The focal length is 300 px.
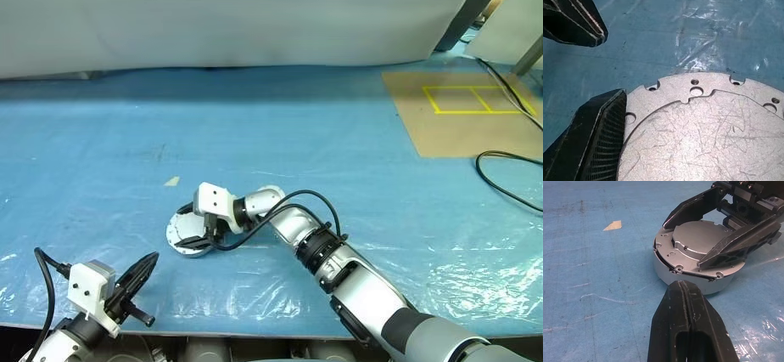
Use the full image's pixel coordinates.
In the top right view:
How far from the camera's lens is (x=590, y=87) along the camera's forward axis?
0.172 meters

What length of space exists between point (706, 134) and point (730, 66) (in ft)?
0.326

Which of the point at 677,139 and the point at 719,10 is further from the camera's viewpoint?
the point at 719,10

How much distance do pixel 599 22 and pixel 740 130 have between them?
0.227 ft

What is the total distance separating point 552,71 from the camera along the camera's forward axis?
181mm

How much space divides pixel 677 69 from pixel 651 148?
0.098 metres

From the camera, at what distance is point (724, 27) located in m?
0.204

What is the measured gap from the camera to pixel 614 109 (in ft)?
0.288

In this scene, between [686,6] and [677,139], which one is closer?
[677,139]

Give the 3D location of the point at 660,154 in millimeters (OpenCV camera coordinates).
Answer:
(-1, 18, 84)

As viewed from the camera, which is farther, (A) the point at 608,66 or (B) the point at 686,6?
(B) the point at 686,6

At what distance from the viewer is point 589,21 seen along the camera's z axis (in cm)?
11.6

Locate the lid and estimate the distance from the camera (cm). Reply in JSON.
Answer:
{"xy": [714, 169], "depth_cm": 8.0}

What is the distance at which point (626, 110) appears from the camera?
0.098 m

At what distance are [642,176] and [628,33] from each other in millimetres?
138

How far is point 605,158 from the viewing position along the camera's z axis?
0.075m

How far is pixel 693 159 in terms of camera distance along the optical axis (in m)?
0.082

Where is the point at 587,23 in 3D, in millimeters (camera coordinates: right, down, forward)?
(-29, -26, 115)
